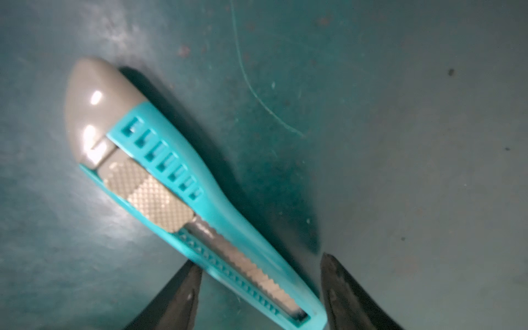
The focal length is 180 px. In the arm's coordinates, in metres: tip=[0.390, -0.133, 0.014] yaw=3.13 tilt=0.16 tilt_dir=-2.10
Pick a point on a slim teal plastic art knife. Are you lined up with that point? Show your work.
Slim teal plastic art knife: pixel (131, 150)
Spot straight below the gripper: (262, 265)
Gap right in the picture ≈ -0.046 m
Gap up in the picture ≈ 0.061 m
Picture right, in the arm's axes = (cos(yaw), sin(yaw)) = (cos(3.13), sin(3.13)) = (-1.000, 0.012)
Picture up, in the arm's axes = (-sin(yaw), cos(yaw)) = (-0.012, -1.000)
Move = gap right × picture right + gap up × picture up = -0.046 × (-1.000, 0.012) + 0.061 × (-0.012, -1.000) = (0.045, -0.062) m
New position = tip + move = (0.390, -0.133) + (0.045, -0.062) = (0.435, -0.195) m
Distance to move = √(0.045² + (-0.062)²) = 0.077 m
Lined up (within 0.02 m)? 0.077 ≥ 0.02, so no
